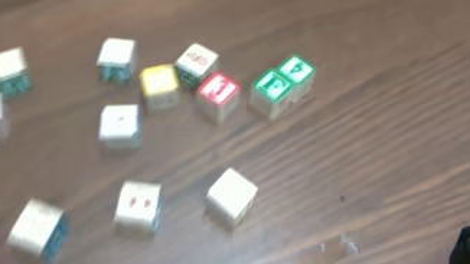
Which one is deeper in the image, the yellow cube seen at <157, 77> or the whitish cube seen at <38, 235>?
The yellow cube is deeper.
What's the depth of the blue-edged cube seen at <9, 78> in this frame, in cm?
The camera is 45.1 centimeters from the blue-edged cube seen at <9, 78>.
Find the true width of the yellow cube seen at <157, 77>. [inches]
1.3 inches or so.
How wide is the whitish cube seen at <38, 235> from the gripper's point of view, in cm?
Around 3.9 centimeters, I'd say.
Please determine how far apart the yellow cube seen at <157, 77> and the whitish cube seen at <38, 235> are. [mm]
The distance is about 175 millimeters.
